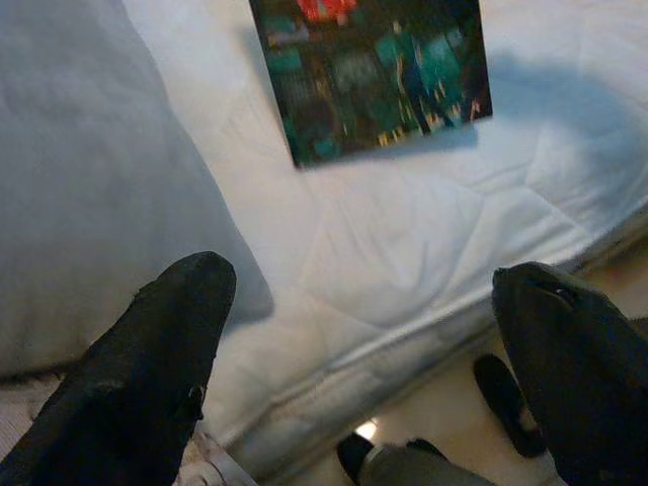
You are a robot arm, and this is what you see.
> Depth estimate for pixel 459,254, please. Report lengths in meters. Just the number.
0.322
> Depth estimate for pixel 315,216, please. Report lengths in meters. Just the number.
0.304
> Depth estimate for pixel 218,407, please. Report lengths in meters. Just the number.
0.273
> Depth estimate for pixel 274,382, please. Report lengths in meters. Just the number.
0.291
